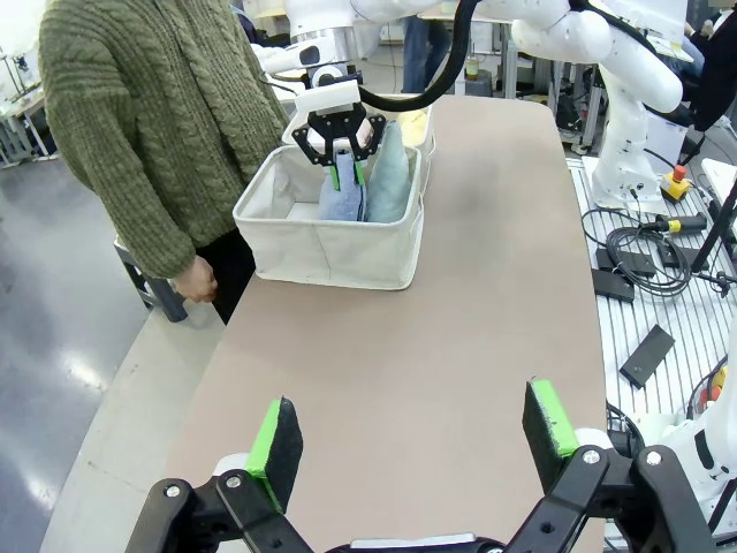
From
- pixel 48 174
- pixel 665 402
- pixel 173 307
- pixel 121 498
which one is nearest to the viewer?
pixel 665 402

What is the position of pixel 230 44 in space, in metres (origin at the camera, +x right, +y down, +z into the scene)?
(-0.259, -0.453, 0.682)

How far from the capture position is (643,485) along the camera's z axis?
0.253ft

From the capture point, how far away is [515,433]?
1.642ft

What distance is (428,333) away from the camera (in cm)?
61.9

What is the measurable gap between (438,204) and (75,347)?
6.568ft

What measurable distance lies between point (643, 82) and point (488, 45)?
3078 millimetres

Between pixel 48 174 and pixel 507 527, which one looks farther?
pixel 48 174

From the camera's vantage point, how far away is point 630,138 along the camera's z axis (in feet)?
2.820

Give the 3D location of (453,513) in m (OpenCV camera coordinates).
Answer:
(0.105, 0.280, 0.445)

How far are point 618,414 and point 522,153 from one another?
24.06 inches

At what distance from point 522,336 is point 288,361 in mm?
353

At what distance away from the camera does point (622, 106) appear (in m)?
0.832

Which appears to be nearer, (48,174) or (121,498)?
(121,498)

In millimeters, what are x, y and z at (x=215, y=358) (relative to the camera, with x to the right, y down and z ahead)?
(-237, 122, 622)

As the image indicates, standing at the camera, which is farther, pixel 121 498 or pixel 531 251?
pixel 121 498

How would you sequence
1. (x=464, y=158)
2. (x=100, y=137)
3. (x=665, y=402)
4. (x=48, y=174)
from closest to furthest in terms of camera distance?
(x=100, y=137) < (x=665, y=402) < (x=464, y=158) < (x=48, y=174)

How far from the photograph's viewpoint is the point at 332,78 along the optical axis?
484 mm

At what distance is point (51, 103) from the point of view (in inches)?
17.55

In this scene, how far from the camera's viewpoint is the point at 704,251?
65.7 centimetres

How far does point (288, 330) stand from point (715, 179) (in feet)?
4.156

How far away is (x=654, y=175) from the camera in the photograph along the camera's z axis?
3.038 feet

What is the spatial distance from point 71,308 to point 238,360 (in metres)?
2.028
